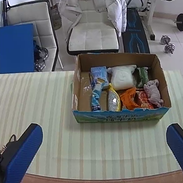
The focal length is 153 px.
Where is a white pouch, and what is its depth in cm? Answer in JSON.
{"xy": [122, 77], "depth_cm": 60.3}
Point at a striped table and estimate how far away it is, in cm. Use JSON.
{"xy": [15, 99], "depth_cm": 59.9}
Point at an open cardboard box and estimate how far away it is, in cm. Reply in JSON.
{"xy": [117, 116], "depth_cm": 50.1}
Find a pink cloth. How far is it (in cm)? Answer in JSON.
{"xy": [154, 91], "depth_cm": 55.8}
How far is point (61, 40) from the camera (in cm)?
185.2
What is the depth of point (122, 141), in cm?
51.9
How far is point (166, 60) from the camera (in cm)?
169.2
